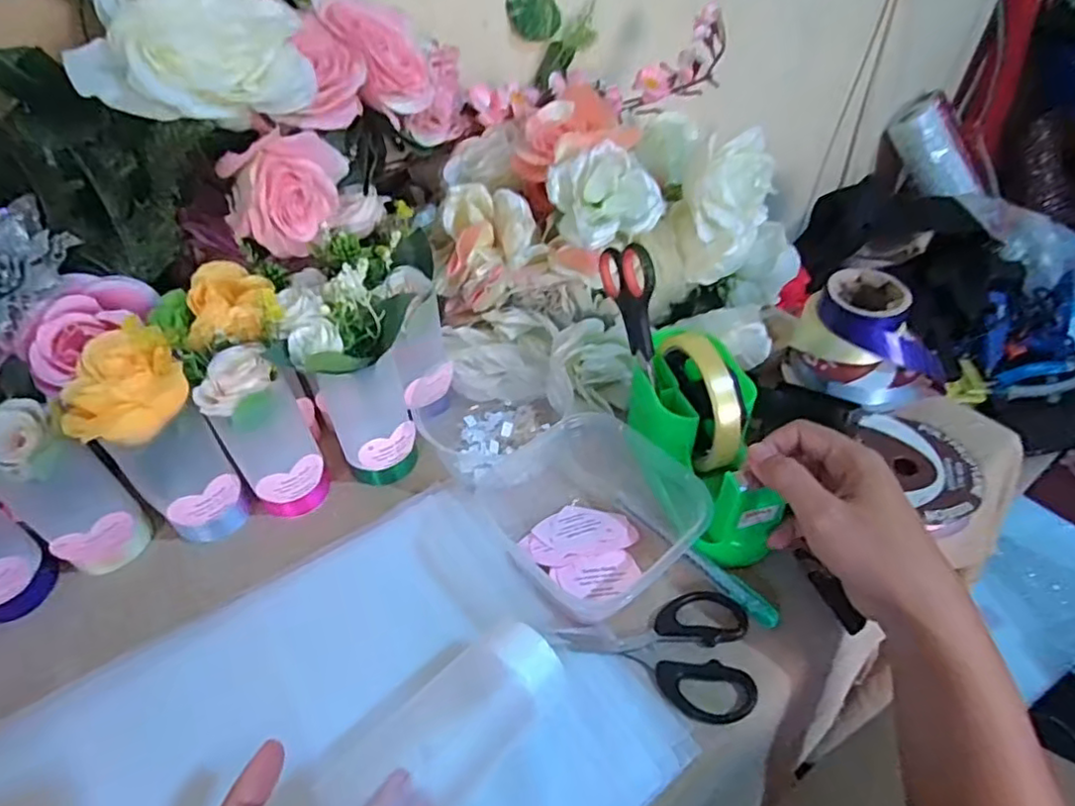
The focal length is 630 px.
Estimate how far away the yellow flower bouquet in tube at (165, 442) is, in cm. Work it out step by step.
Endpoints: (93, 338), (211, 541)
Actual span ≈ 14.9 cm
Apparent span = √((211 − 93)² + (541 − 338)²) = 235 px
Depth = focal length × actual span / apparent span = 630 × 14.9 / 235 = 39.9 cm
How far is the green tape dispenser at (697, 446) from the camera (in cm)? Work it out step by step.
Endpoints: (653, 336), (768, 549)
Actual span ≈ 15.4 cm
Apparent span = √((768 − 653)² + (549 − 336)²) = 242 px
Depth = focal length × actual span / apparent span = 630 × 15.4 / 242 = 40.1 cm
